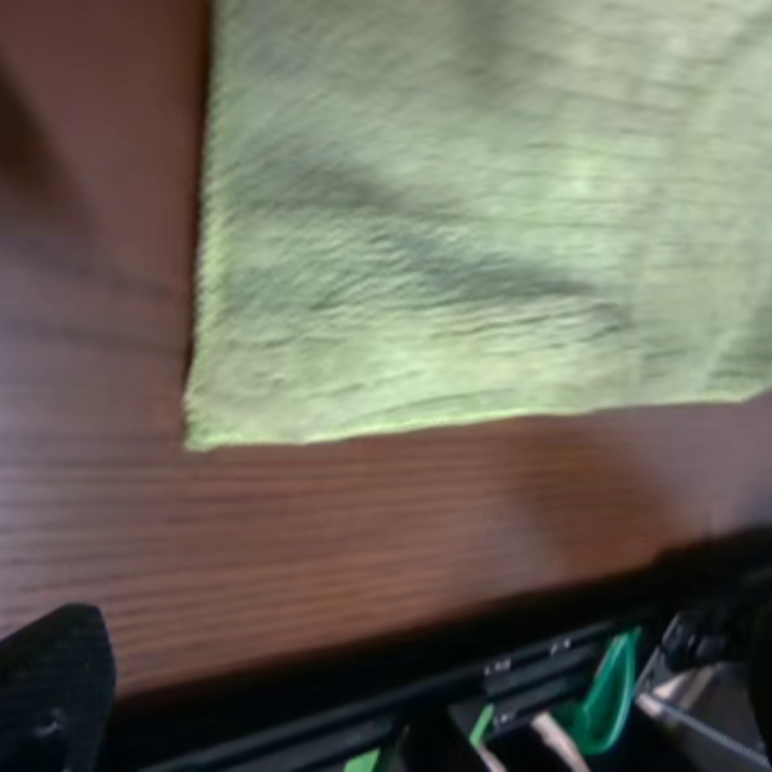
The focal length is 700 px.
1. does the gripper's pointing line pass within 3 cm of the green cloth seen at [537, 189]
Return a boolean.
false
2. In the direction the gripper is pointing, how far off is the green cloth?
13.6 cm
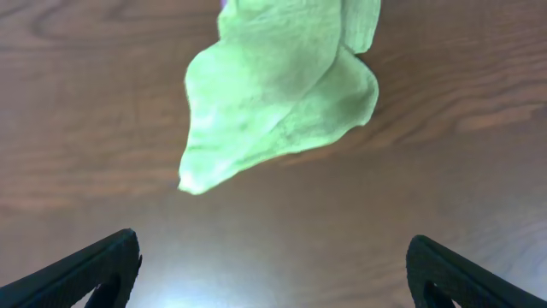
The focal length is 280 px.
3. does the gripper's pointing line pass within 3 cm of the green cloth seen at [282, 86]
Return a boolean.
true
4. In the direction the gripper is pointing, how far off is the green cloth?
26.0 cm
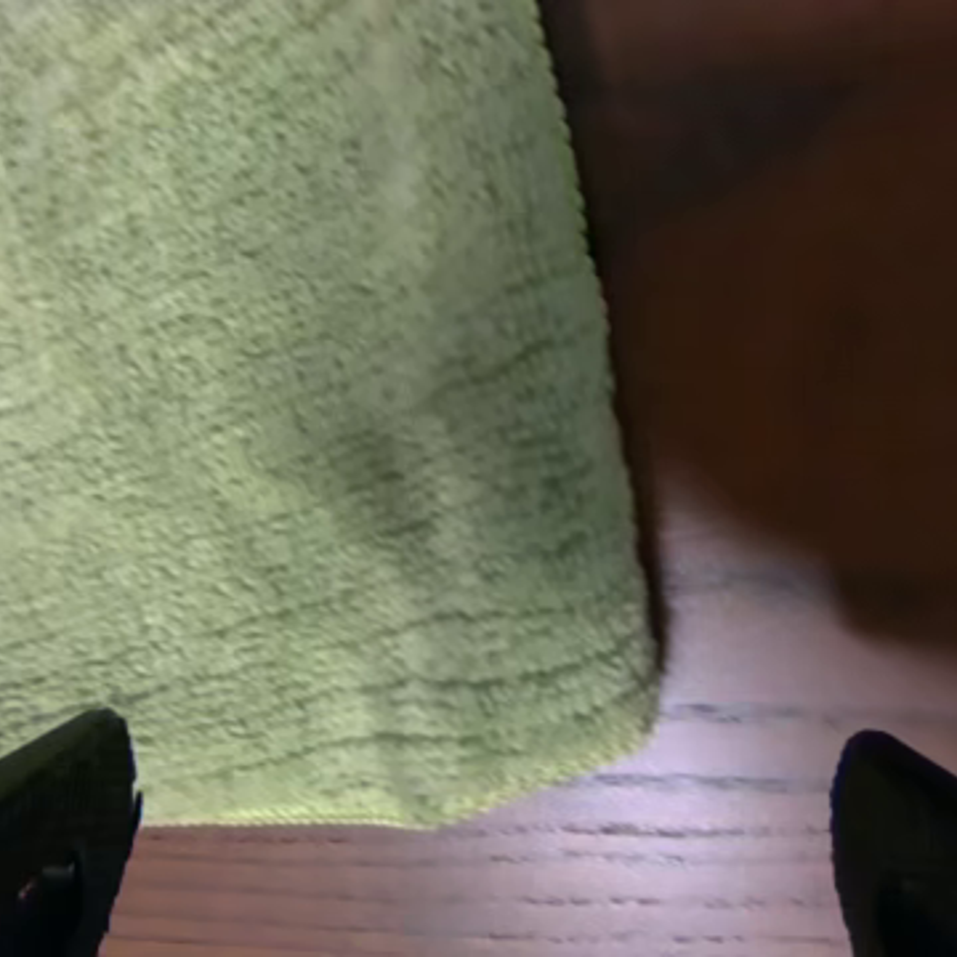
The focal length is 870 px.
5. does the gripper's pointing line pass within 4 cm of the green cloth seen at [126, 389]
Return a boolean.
false
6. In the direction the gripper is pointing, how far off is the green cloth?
5.6 cm
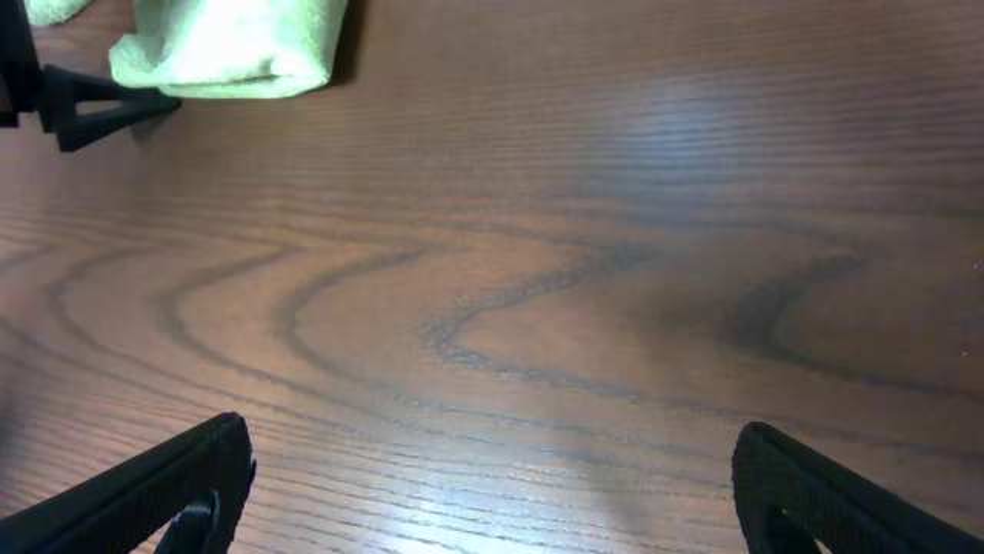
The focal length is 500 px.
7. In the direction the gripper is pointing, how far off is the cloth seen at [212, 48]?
24.3 cm
